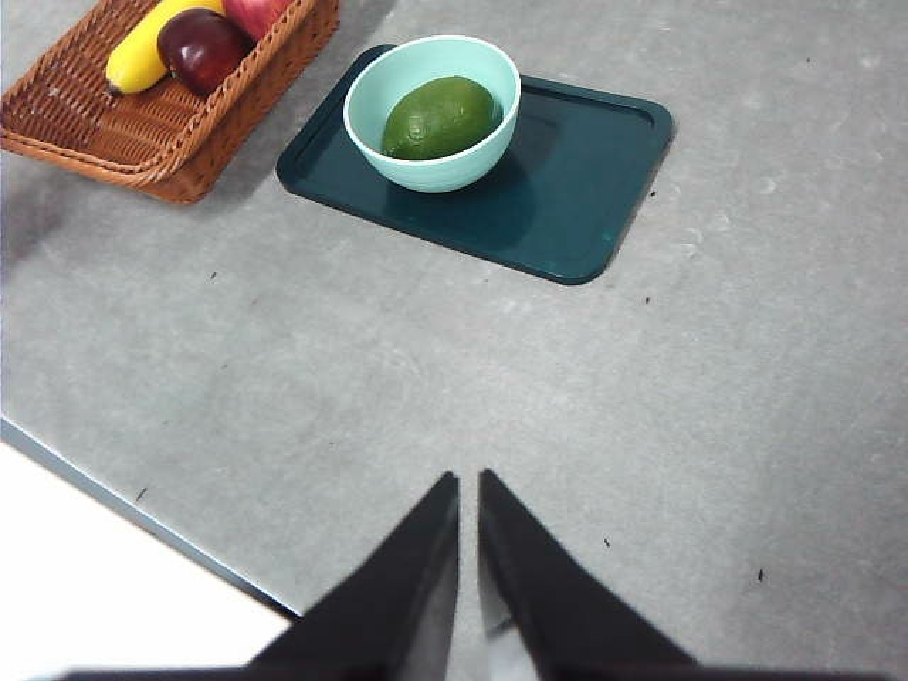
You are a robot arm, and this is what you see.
What does the teal bowl measure across in inches? Format: JSON
Answer:
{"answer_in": 4.5}
Guess how far the dark tray is from the lens. (Unit: inches) Format: JSON
Answer:
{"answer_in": 17.8}
